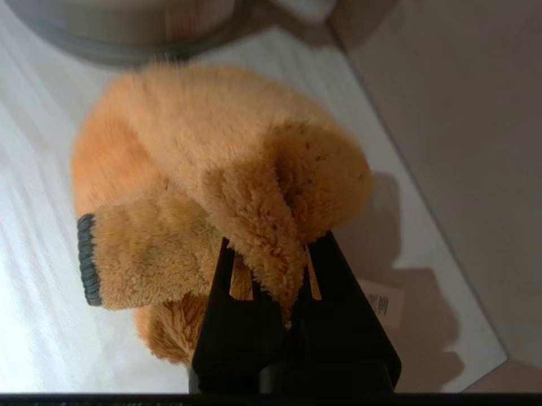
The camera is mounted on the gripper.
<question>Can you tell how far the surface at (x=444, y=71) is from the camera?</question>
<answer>about 15.1 centimetres</answer>
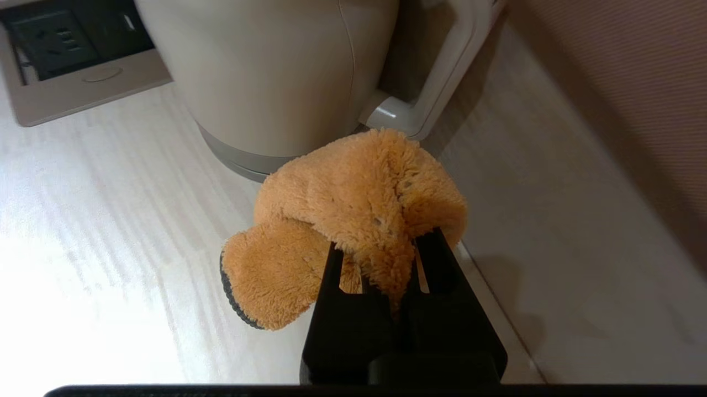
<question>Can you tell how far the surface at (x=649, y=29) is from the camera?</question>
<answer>about 12.8 centimetres</answer>
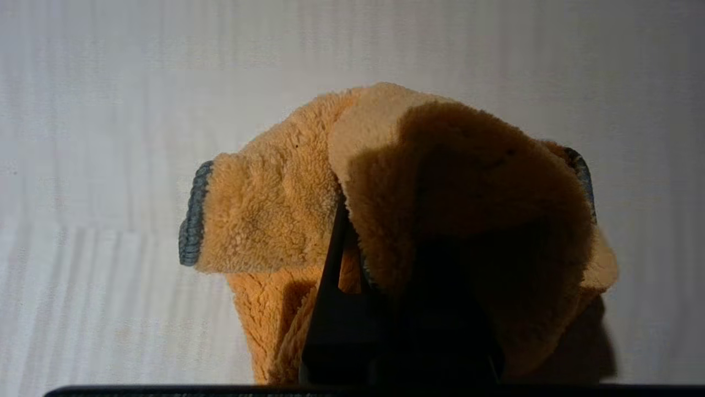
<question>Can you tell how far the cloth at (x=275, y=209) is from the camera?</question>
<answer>about 11.5 centimetres</answer>
